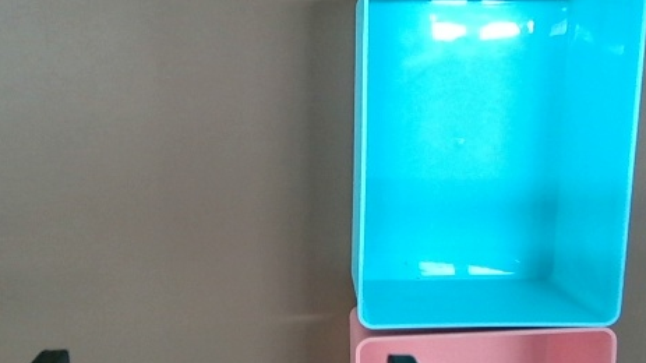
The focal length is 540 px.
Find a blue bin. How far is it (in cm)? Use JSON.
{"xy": [498, 70], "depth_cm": 55.5}
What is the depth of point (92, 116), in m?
0.560
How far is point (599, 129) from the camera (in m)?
0.506
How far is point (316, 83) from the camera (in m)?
0.556
